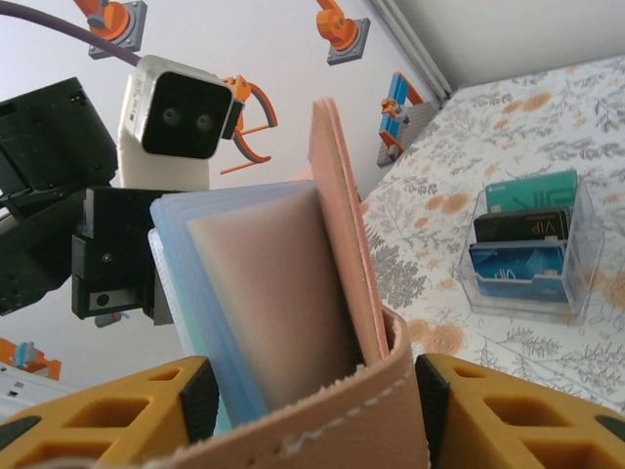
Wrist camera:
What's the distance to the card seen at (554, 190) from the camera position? around 0.357 m
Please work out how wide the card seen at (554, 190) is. around 0.030 m
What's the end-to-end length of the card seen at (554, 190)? around 0.084 m
